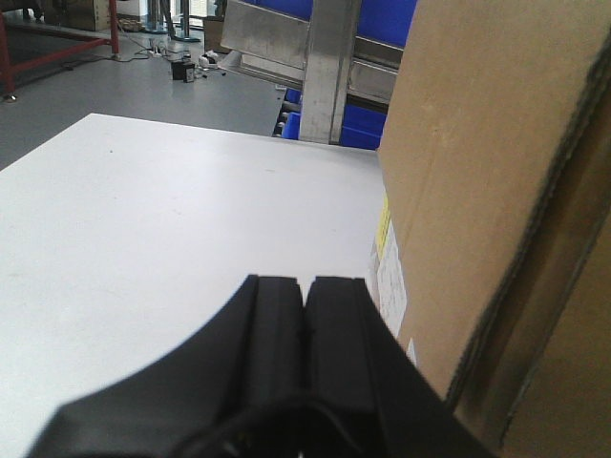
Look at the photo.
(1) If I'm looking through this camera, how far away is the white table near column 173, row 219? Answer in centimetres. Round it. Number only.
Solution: 50
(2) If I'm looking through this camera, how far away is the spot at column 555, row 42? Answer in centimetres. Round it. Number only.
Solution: 11
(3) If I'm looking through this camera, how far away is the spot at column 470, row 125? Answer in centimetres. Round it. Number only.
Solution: 15
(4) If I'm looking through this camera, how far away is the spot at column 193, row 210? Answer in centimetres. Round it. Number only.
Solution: 52
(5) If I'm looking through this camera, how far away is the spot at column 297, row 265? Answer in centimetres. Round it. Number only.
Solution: 45
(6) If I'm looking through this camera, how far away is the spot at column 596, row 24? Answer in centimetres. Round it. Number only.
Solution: 9
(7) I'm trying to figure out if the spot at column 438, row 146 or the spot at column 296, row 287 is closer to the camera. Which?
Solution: spot at column 296, row 287
